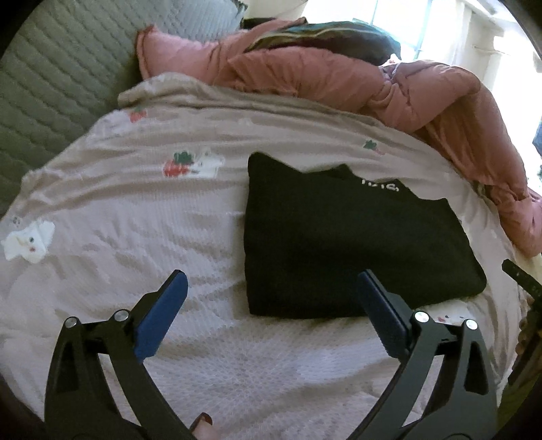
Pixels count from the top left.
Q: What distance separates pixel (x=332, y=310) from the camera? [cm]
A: Roughly 17.0 cm.
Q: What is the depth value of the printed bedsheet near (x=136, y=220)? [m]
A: Roughly 0.213 m.
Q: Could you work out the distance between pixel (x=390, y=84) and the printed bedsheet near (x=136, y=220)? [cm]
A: Roughly 71.2 cm.
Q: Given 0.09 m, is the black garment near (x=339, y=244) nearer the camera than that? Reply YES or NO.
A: NO.
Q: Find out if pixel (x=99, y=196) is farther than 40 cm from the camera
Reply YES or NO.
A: NO.
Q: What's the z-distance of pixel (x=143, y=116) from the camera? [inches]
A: Roughly 15.3 in.
